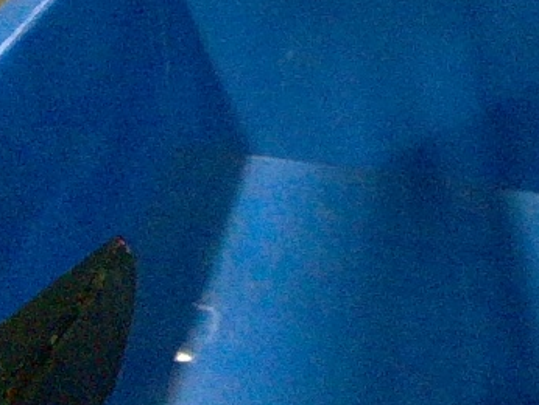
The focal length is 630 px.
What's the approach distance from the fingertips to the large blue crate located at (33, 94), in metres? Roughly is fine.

0.13 metres

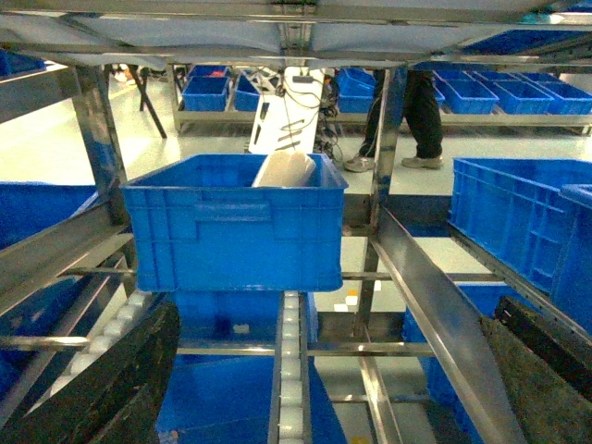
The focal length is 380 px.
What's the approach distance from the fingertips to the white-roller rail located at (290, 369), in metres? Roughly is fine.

0.22 metres

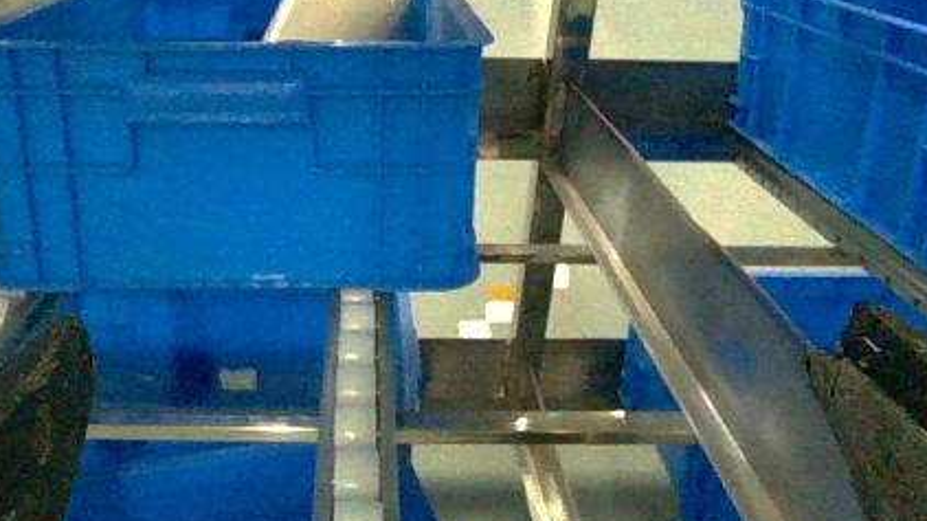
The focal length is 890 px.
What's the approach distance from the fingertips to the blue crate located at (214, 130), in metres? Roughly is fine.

0.39 metres

